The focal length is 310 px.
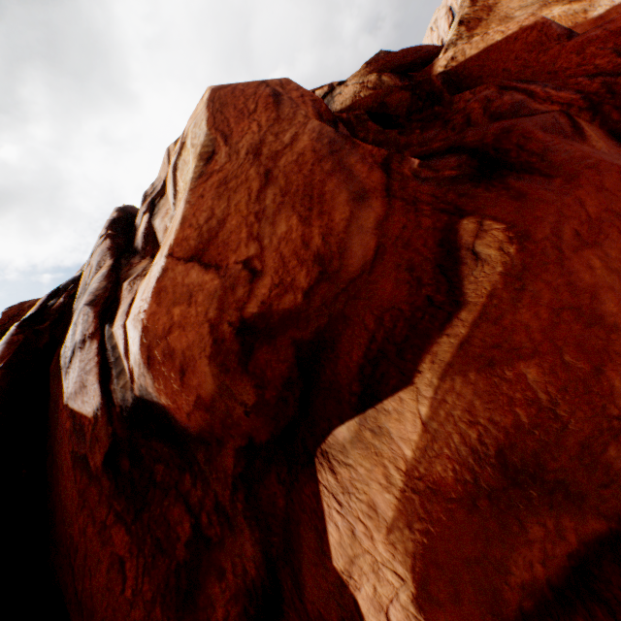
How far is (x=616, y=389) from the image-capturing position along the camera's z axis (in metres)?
1.76

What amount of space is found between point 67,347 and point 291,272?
3.68 metres

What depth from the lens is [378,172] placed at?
10.4 feet

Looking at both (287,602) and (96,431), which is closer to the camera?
(287,602)

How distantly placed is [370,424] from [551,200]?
2.02m

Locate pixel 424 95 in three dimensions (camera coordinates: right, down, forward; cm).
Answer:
(218, -412, 595)

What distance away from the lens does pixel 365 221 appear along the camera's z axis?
9.49 feet

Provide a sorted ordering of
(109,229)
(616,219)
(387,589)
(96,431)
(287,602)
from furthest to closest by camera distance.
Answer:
1. (109,229)
2. (96,431)
3. (287,602)
4. (616,219)
5. (387,589)

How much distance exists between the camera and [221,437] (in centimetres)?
323

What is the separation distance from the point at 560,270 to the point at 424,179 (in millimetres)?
1529

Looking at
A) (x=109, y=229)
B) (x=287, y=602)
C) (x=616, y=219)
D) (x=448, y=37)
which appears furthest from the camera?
(x=448, y=37)

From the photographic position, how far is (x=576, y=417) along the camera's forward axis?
1.76 meters

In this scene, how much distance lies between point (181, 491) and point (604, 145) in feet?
17.6

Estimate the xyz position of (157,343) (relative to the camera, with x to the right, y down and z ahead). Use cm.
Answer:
(-153, 33, 310)

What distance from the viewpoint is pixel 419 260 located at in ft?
7.98

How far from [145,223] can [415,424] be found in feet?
17.8

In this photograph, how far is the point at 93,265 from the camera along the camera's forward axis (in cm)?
568

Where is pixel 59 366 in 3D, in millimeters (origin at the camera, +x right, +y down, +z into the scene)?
(-3739, 832, 4629)

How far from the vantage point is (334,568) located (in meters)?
2.24

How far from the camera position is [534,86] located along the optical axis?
4039 mm

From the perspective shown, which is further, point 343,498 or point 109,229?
point 109,229

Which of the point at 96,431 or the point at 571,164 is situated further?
the point at 96,431

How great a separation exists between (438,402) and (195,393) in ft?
7.20
